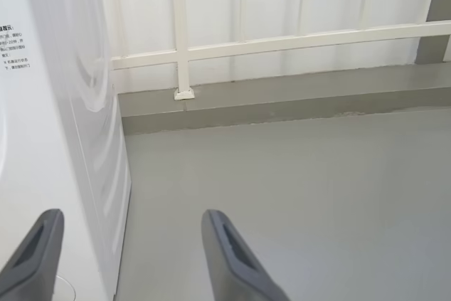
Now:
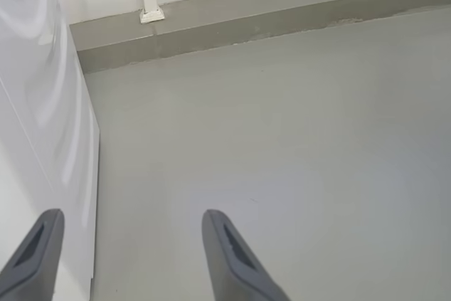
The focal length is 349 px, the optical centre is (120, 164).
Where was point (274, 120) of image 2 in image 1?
[278, 190]
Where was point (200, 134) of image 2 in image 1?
[216, 194]
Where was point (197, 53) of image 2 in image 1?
[221, 127]
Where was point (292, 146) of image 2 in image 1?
[290, 212]
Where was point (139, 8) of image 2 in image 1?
[174, 87]
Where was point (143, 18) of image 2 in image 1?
[176, 96]
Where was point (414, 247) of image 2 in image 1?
[378, 300]
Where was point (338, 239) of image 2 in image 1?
[316, 288]
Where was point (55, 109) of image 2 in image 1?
[105, 161]
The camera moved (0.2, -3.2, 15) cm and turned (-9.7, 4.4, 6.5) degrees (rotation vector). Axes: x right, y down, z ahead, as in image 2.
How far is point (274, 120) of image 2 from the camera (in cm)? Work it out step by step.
In image 1: (278, 190)
Lens distortion: small
With the camera's turn undone = (278, 190) rotated by (9.7, -4.4, -6.5) degrees = (246, 115)
Disparity in x = 246 - 274 = -28 px
Pixels from centre = 246 - 120 = 126 px
Depth = (focal length × move right - pixels from centre × move ahead) / disparity = (349 × 0.2 - 126 × 15) / (-28) = (69.8 - 1890) / (-28) = -1820.2 / (-28) = 65.0 cm
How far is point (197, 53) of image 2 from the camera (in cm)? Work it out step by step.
In image 1: (221, 127)
Lens distortion: small
With the camera's turn undone = (221, 127) rotated by (9.7, -4.4, -6.5) degrees = (187, 57)
Disparity in x = 187 - 197 = -10 px
Pixels from centre = 187 - 120 = 67 px
Depth = (focal length × move right - pixels from centre × move ahead) / disparity = (349 × 0.2 - 67 × 15) / (-10) = (69.8 - 1005) / (-10) = -935.2 / (-10) = 93.5 cm
